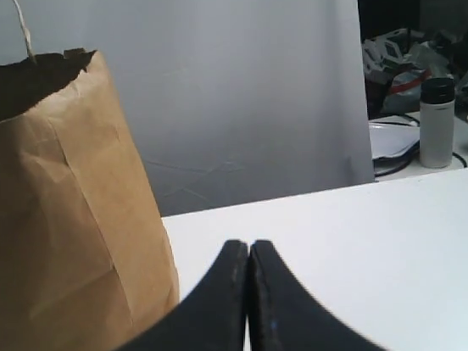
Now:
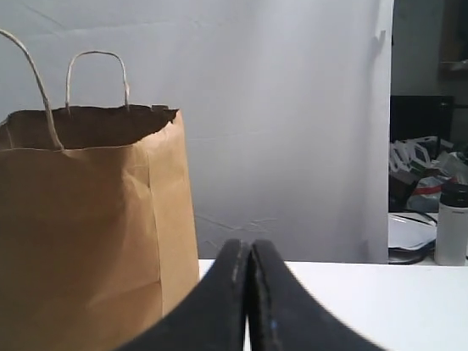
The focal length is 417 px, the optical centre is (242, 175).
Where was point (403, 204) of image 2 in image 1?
[379, 107]
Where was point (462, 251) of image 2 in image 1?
[448, 149]
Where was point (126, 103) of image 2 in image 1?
[30, 54]
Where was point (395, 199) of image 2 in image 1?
[372, 103]
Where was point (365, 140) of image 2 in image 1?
[334, 47]
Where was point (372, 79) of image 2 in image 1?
out of view
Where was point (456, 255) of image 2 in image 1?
[442, 154]
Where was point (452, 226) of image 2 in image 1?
[435, 124]
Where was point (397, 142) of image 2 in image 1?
[366, 42]
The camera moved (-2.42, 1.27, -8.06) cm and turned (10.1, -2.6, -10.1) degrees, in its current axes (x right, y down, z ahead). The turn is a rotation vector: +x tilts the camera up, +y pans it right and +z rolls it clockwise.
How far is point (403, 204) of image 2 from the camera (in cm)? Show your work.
Same point in image 1: (379, 107)
Lens distortion: small
With the camera's turn undone = (379, 107) rotated by (-10.1, 2.6, 10.1) degrees = (403, 207)
Disparity in y = 207 − 204 = 3 px, too small to triangulate
Estimated depth ≈ 340.8 cm
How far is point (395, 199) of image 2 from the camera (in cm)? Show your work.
Same point in image 1: (372, 103)
Lens distortion: small
With the camera's turn undone = (372, 103) rotated by (-10.1, 2.6, 10.1) degrees = (396, 202)
Disparity in y = 202 − 199 = 3 px, too small to triangulate
Estimated depth ≈ 344.5 cm
